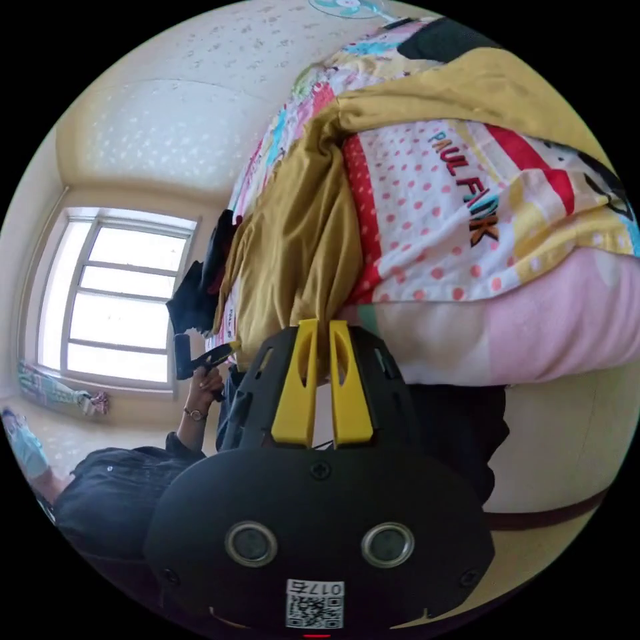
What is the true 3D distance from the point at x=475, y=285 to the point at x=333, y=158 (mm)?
About 253 mm, straight-line.
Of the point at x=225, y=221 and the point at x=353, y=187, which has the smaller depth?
The closer one is the point at x=353, y=187.
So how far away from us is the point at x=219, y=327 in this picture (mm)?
Roughly 747 mm from the viewpoint.
